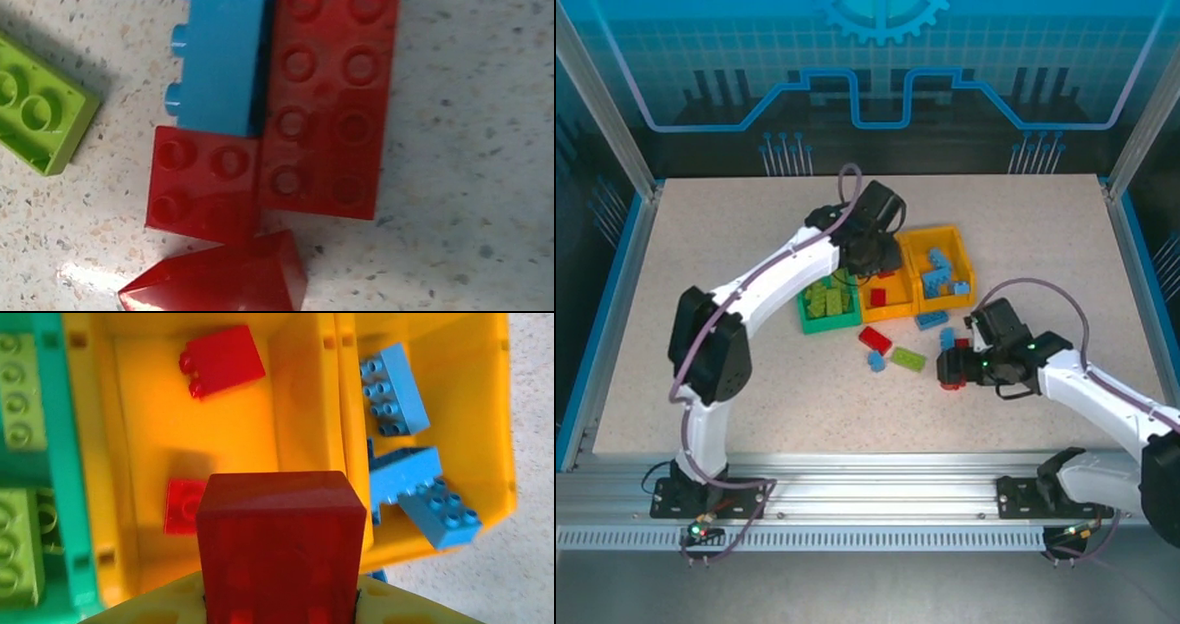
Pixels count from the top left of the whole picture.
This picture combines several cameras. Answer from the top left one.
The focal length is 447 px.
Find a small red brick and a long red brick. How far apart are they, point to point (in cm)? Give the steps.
Small red brick: pixel (205, 184), depth ≈ 12.7 cm
Long red brick: pixel (330, 93), depth ≈ 11.6 cm
Offset in the image plane ≈ 4.1 cm
Depth offset = 12.7 - 11.6 = 1.1 cm
Straight-line distance = √(offset in the image plane² + depth offset²) = √(4.1² + 1.1²) = 4.2 cm
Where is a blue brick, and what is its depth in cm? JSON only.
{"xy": [227, 8], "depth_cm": 11.1}
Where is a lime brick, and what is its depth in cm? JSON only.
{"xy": [11, 104], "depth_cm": 15.4}
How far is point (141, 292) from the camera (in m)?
0.124
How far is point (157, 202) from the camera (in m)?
0.130
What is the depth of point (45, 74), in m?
0.152
